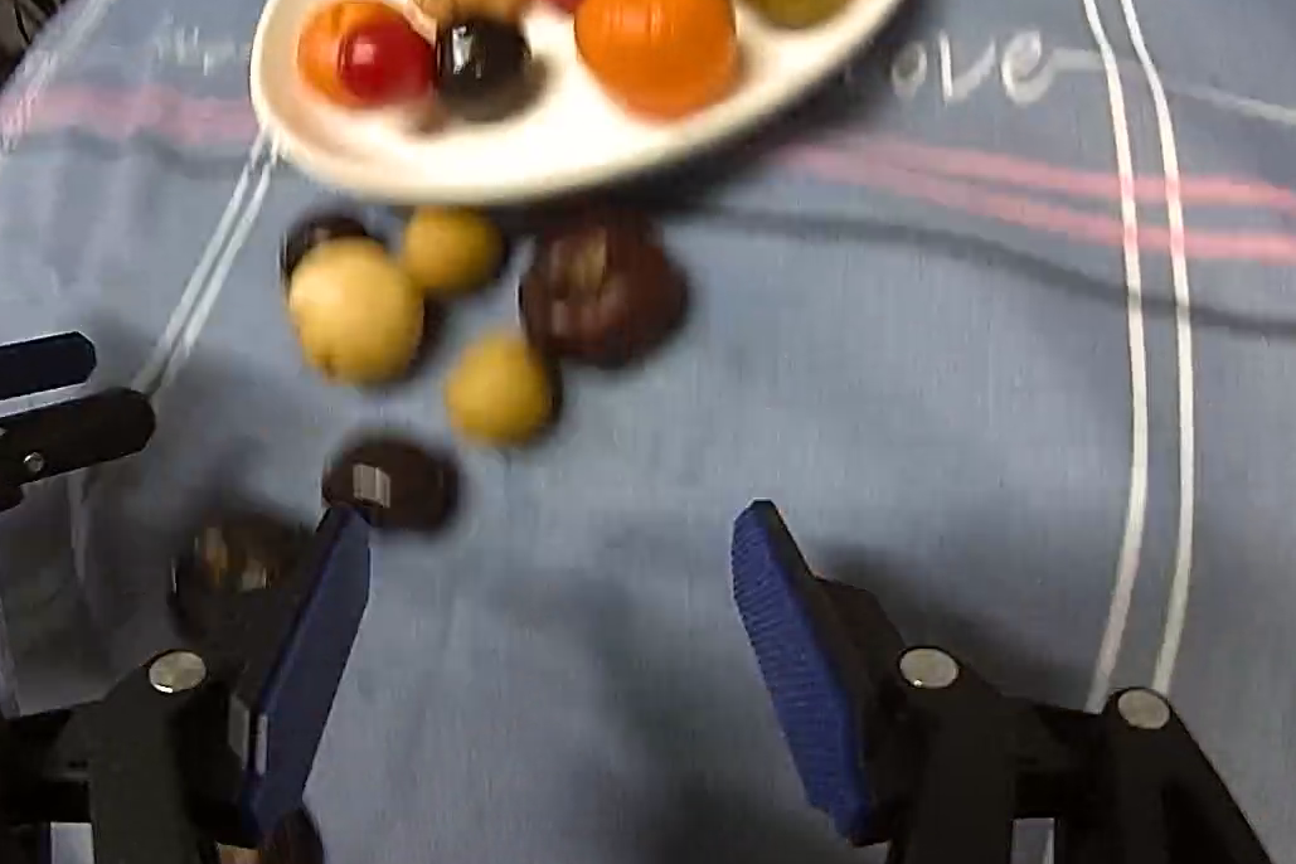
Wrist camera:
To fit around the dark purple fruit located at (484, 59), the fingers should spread 3.0 cm.
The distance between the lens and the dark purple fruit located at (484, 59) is 23.2 cm.
